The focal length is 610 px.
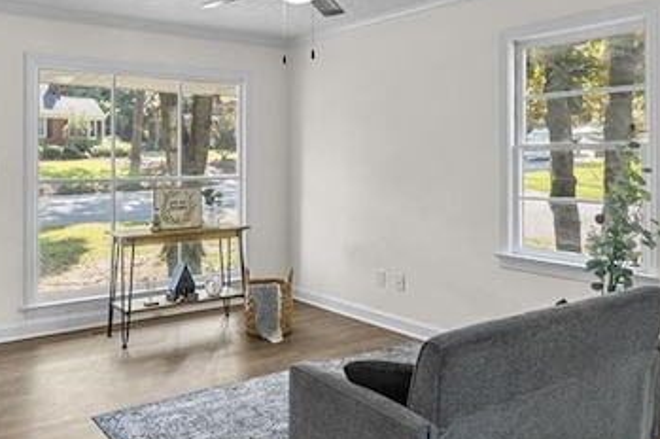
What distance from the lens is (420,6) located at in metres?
4.43

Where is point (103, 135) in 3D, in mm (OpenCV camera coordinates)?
(-1849, -686, 4819)

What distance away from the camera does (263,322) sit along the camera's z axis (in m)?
4.59

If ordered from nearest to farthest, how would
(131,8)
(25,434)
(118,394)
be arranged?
(25,434), (118,394), (131,8)

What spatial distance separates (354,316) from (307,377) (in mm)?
3060

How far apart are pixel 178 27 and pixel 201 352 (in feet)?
8.72

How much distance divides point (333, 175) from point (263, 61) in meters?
1.28

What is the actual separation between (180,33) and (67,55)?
3.21 feet

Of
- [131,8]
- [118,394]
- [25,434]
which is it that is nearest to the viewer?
[25,434]

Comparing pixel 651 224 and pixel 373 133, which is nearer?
pixel 651 224

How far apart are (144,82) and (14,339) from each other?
7.35ft

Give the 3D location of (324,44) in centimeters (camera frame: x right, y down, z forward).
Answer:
(-6, -157, 538)

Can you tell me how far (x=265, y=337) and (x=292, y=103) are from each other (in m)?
2.35

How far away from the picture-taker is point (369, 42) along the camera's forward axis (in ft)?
16.2

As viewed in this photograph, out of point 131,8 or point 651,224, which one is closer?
point 651,224

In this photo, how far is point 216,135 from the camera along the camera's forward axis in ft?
18.0

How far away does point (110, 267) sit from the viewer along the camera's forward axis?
4.95m

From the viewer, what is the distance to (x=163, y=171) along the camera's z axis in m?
5.20

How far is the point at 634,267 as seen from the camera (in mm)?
3478

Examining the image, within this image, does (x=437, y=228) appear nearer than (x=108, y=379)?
No

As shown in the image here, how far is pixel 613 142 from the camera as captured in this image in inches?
143

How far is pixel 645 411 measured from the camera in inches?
102

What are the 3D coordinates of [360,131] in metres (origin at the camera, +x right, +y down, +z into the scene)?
(0.24, -0.74, 5.12)
